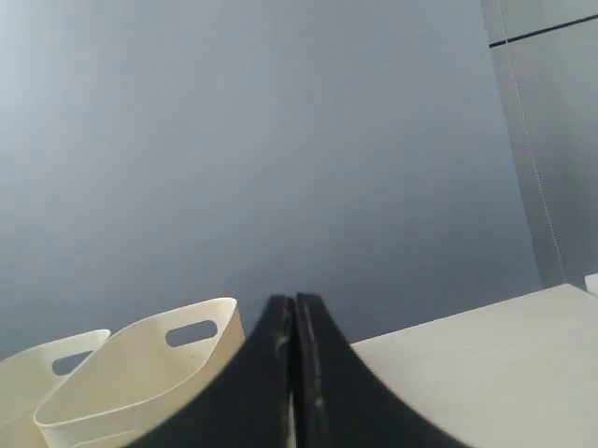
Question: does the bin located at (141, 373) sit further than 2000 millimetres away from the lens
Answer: no

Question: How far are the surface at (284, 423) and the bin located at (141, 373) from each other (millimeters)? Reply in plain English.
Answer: Approximately 626 millimetres.

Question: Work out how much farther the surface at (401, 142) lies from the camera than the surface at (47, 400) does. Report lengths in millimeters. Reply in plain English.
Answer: 452 millimetres more distance.

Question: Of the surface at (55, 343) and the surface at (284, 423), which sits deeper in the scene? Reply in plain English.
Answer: The surface at (55, 343) is further away.

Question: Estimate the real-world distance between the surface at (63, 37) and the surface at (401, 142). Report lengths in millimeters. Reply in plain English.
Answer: Looks like 683 millimetres.

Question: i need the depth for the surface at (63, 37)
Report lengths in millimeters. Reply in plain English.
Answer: I'd estimate 887 millimetres.

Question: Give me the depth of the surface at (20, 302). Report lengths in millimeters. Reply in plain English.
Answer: 956 millimetres.

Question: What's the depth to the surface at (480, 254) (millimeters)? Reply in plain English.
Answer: Depth: 957 millimetres.

